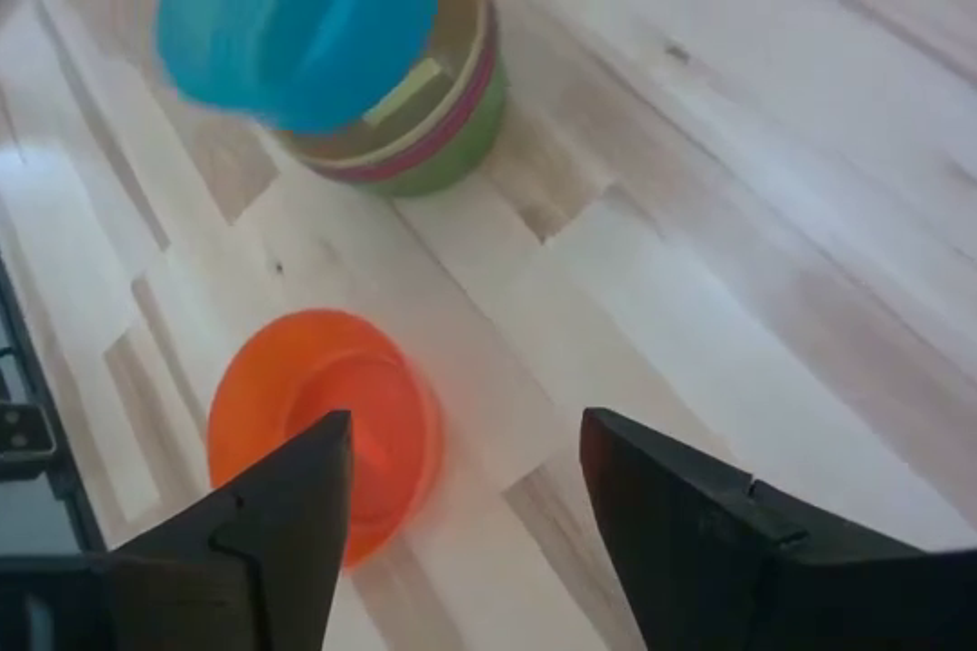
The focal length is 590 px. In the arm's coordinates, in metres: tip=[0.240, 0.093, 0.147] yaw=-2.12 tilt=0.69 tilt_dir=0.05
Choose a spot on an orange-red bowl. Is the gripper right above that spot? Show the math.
Orange-red bowl: pixel (388, 420)
Going straight down, the gripper lands at: (593, 435)
Offset right in the image: about -0.099 m
Offset up in the image: about 0.008 m
Image right, in the arm's axes = (cos(yaw), sin(yaw)) = (cos(-2.12), sin(-2.12)) = (-0.522, -0.853)
Image up, in the arm's axes = (-sin(yaw), cos(yaw)) = (0.853, -0.522)
Move = offset right * image right + offset up * image up = -0.099 * (-0.522, -0.853) + 0.008 * (0.853, -0.522) = (0.059, 0.080) m
New position = tip + move = (0.240, 0.093) + (0.059, 0.080) = (0.299, 0.173) m
Distance to move = sqrt(0.059^2 + 0.080^2) = 0.099 m
Lined up (within 0.02 m)? 0.099 >= 0.02, so no
